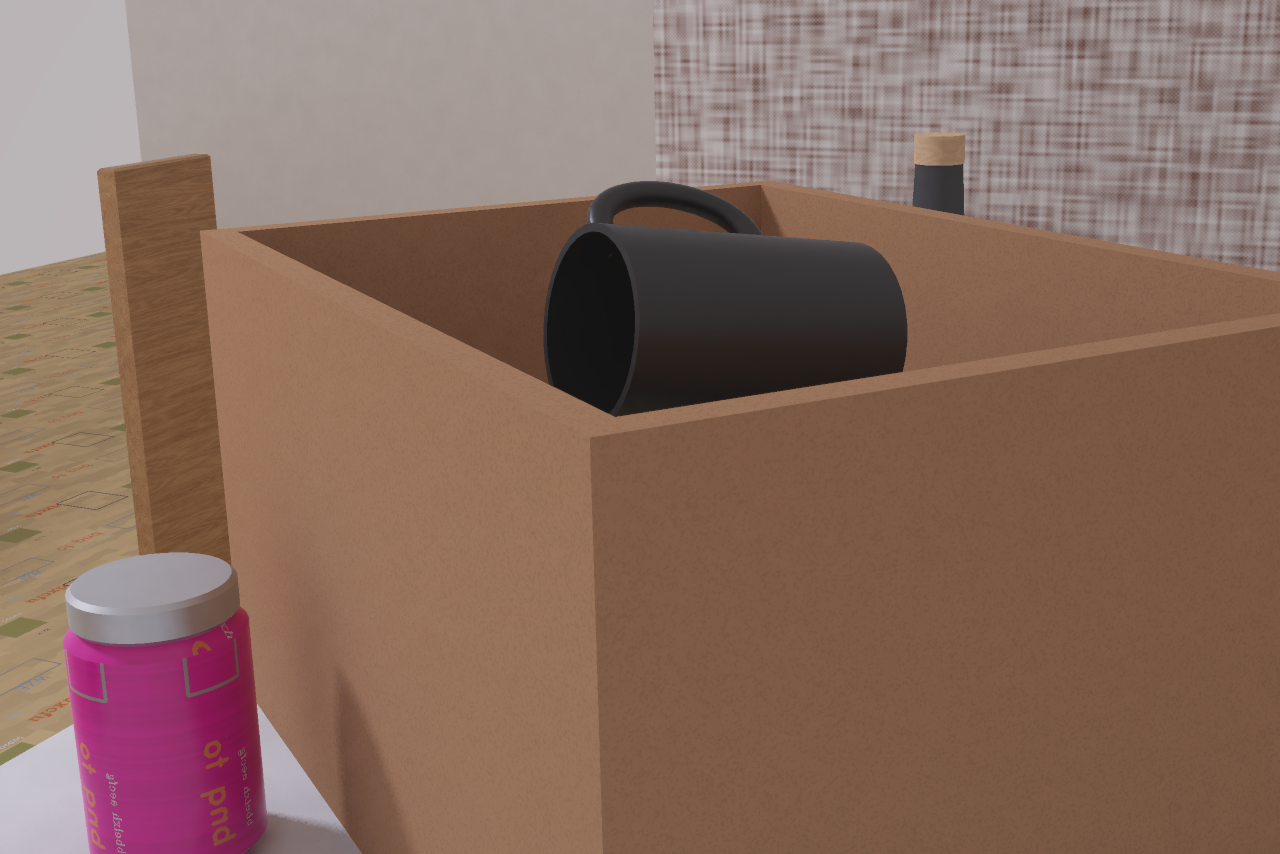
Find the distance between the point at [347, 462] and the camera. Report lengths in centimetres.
56.8 cm.

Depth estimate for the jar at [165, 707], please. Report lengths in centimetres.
58.6 cm.

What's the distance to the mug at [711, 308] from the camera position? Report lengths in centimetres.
54.9 cm.

